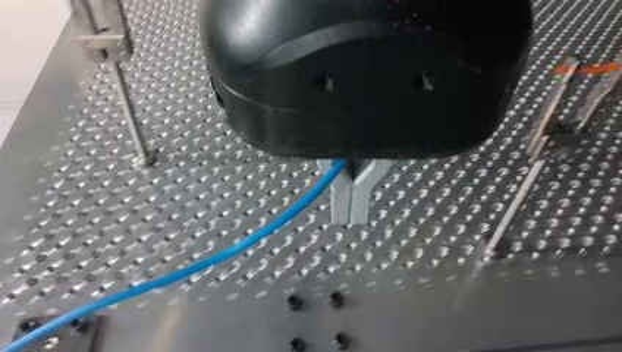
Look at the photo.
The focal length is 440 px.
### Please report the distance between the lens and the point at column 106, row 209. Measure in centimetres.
Around 36.3 centimetres.

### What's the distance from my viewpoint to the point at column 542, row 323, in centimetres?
Maybe 30.8 centimetres.

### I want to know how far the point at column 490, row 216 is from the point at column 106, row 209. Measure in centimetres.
About 31.6 centimetres, straight-line.

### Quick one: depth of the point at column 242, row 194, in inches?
Close to 14.9 inches.

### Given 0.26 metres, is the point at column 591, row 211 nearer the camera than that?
nope

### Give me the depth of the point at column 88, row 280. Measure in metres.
The point at column 88, row 280 sits about 0.321 metres away.

